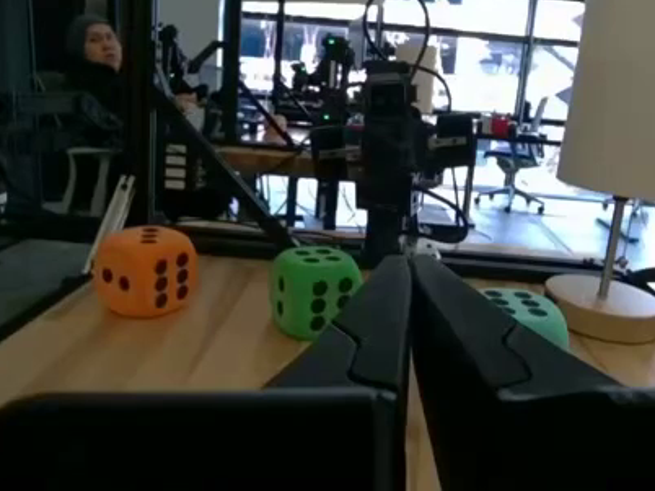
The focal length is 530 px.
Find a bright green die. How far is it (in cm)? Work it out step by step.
Pixel: (315, 276)
Edge pixels: (276, 320), (339, 250)
Apparent span = sqrt((339 - 276)^2 + (320 - 250)^2) = 94 px
Real span ≈ 9.9 cm
Depth = focal length * real span / apparent span = 530 * 9.9 / 94 = 55.8 cm
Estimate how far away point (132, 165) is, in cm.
75.0
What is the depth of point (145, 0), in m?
0.715
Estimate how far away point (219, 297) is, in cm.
63.1
